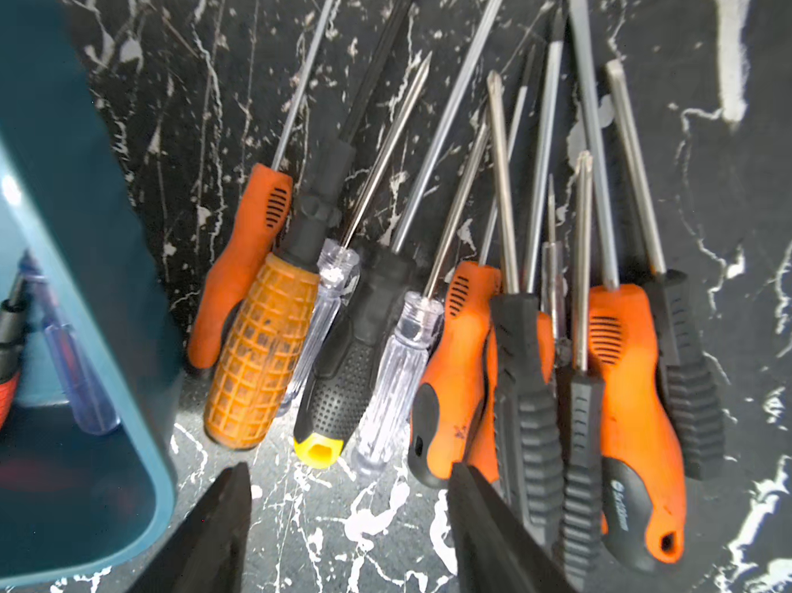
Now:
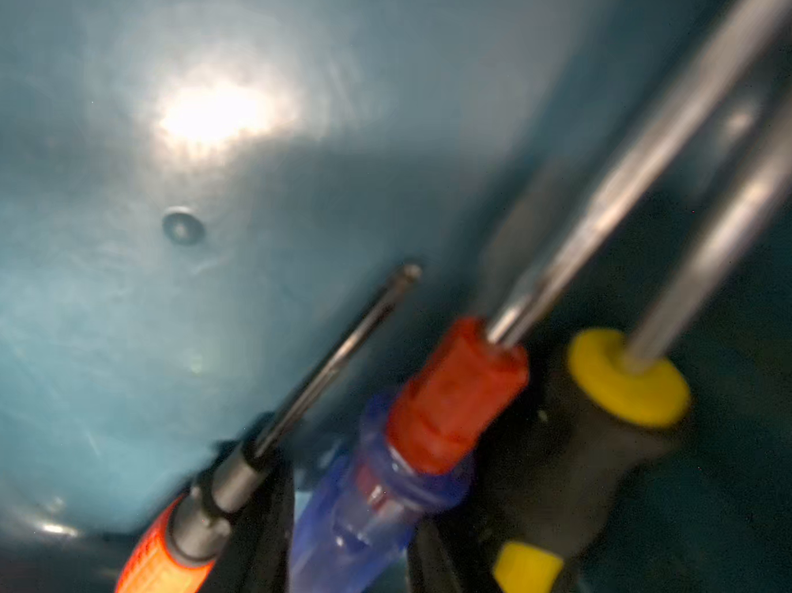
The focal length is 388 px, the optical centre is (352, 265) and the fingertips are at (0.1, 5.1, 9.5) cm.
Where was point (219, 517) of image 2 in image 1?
[0, 348]
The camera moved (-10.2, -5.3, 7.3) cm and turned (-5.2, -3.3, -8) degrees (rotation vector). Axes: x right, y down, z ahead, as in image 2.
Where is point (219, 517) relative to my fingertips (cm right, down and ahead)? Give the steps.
Same point in image 1: (0, 348)
Lens distortion: small
Without the rotation = (0, 348) rotated by (5.2, 3.3, 8) degrees = (37, 264)
Shift in y = 264 - 517 = -253 px
Pixels from centre = 264 - 265 = -1 px
Depth = (focal length * move down - pixels from centre * move ahead) / shift = (388 * (-5.3) - (-1) * 7.3) / (-253) = (-2056.4 - (-7.3)) / (-253) = -2049.1 / (-253) = 8.1 cm
Right of the camera ≈ -2.8 cm
Down from the camera ≈ 4.9 cm
Offset = (right, down, depth) - fingertips = (-2.8, 4.9, 8.1) - (0.1, 5.1, 9.5) = (-2.9, -0.2, -1.4) cm
Would closing now pinch that exact spot? maybe
